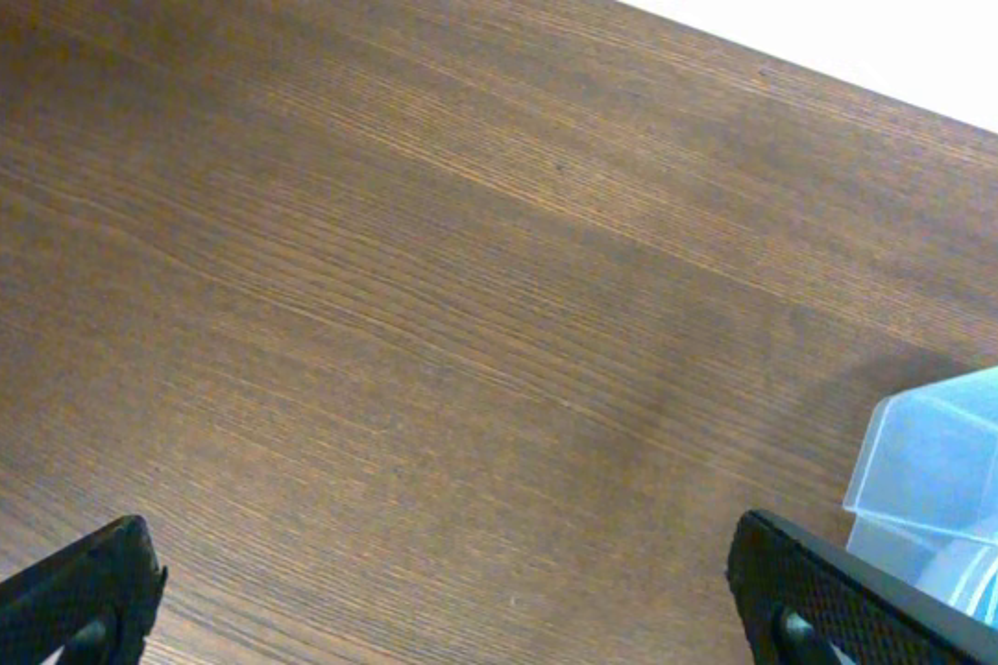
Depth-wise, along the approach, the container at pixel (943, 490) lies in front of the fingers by 169 mm.
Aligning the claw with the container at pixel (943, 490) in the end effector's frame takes 254 mm to the right and 135 mm down.
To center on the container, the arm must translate right.
